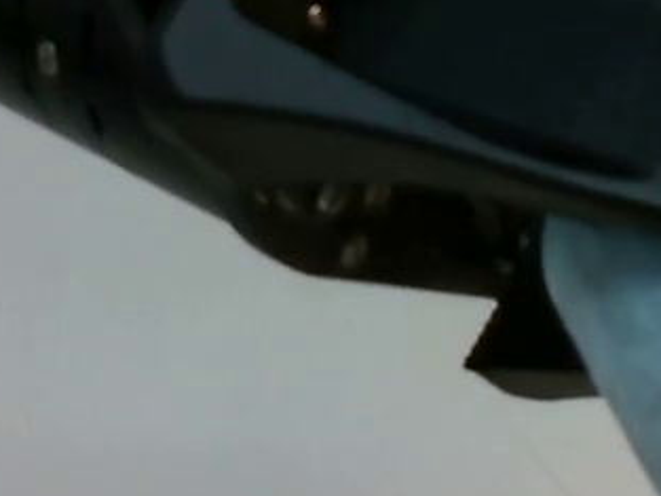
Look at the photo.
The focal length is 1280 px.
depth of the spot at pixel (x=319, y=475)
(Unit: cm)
around 65.6 centimeters

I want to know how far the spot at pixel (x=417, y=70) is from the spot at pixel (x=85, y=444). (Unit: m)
around 0.589 meters

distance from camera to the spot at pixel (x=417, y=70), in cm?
around 14.2 centimeters

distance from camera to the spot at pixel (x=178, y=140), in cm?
around 15.9 centimeters

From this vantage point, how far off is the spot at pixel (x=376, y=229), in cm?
around 21.3 centimeters

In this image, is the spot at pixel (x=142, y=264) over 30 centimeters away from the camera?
yes

